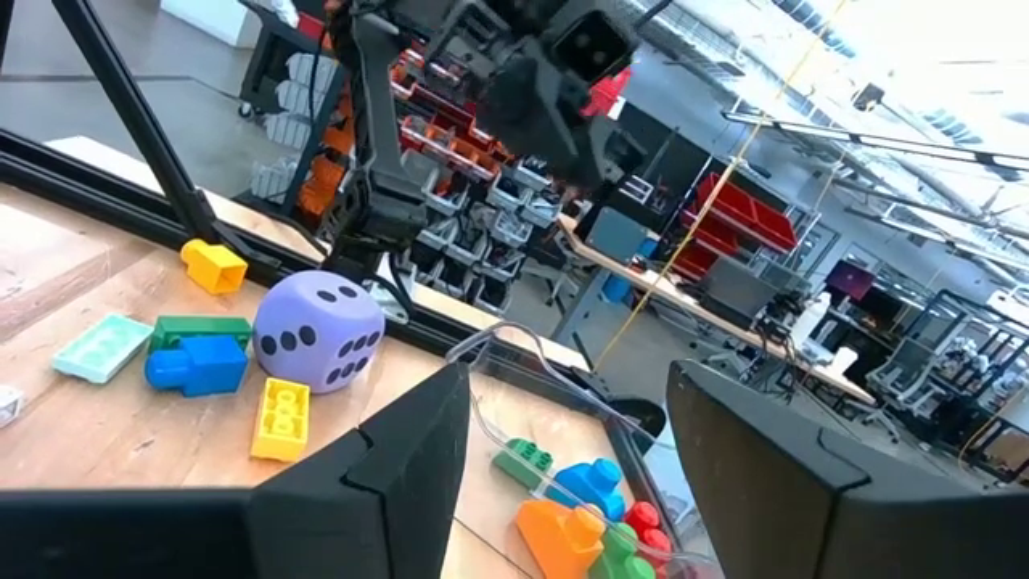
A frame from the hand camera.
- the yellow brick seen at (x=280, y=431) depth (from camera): 35.7 centimeters
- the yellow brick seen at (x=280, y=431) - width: 3.5 centimeters
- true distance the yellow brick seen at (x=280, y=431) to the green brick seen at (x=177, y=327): 11.5 centimeters
